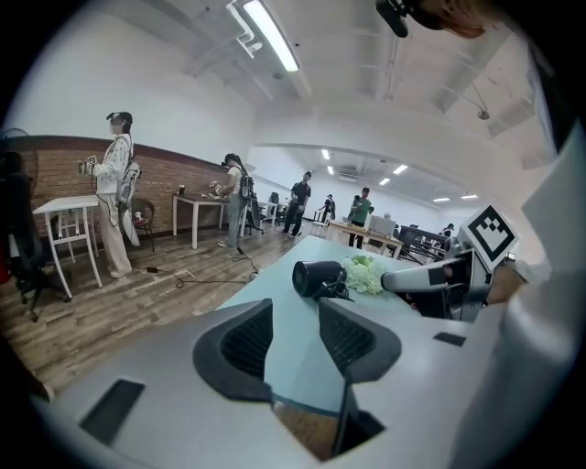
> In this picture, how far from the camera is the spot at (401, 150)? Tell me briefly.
About 188 centimeters.
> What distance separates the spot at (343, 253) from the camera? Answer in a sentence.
That's 66 centimeters.
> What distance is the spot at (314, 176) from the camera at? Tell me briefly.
Roughly 616 centimeters.
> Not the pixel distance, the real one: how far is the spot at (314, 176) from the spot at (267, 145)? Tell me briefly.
roughly 373 centimeters
